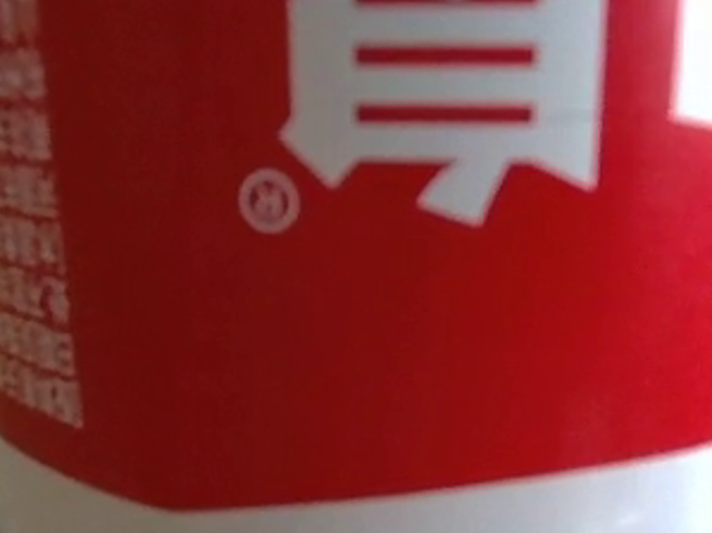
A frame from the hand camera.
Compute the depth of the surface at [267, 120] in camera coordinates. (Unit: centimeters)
4.7 centimeters

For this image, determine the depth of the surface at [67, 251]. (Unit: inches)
2.1 inches

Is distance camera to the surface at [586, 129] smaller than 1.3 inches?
No

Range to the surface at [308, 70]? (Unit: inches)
1.8 inches

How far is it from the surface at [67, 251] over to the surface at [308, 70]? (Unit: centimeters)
1.7 centimeters

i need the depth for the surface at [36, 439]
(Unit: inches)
2.2 inches

